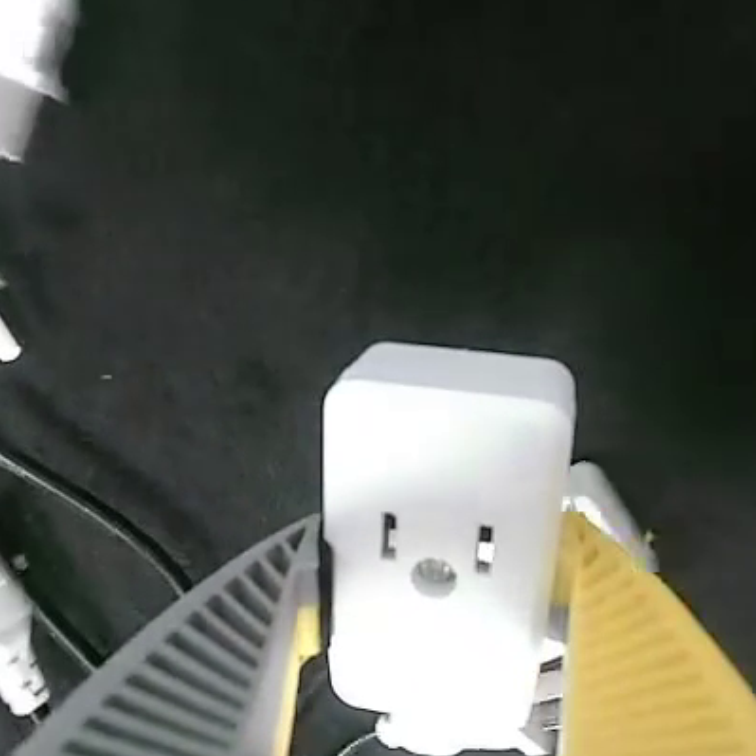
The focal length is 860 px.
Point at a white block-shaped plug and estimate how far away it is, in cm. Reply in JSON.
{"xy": [446, 444], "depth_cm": 11.4}
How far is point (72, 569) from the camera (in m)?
0.220
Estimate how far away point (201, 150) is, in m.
0.182
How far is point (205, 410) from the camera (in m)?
0.199
